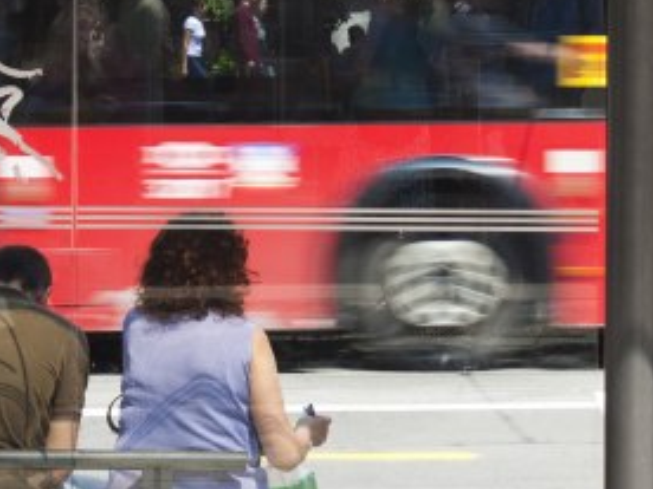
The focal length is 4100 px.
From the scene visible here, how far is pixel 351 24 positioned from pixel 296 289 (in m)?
1.07

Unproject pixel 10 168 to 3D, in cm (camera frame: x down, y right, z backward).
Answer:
(-18, -75, -980)

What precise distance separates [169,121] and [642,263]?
172 cm

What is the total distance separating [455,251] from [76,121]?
1.05m

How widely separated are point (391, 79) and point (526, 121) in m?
0.39

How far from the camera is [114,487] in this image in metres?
9.74

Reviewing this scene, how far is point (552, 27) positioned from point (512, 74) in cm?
16

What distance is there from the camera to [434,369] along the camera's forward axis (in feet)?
33.7

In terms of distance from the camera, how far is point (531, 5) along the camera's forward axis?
34.5 feet

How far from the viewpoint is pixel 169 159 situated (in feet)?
33.6

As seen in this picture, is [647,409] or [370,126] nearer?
[647,409]

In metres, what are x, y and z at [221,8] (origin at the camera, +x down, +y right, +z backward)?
(-0.60, -0.27, -10.38)

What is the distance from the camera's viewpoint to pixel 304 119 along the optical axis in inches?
425

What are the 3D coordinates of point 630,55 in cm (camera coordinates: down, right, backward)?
(-41, 66, -883)

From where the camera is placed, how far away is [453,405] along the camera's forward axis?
10372 mm

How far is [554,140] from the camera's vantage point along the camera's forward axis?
33.9ft

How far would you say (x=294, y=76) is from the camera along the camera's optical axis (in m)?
10.6

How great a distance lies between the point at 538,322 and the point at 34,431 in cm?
151

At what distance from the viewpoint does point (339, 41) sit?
1073 cm
